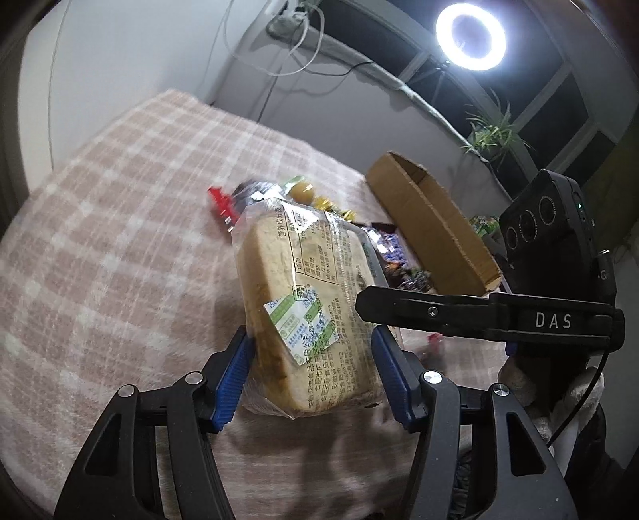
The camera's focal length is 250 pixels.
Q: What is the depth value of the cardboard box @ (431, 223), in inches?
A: Approx. 11.1 in.
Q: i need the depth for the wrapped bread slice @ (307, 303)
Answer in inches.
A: Approx. 4.0 in.
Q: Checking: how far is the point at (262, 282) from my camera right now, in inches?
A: Approx. 3.9 in.
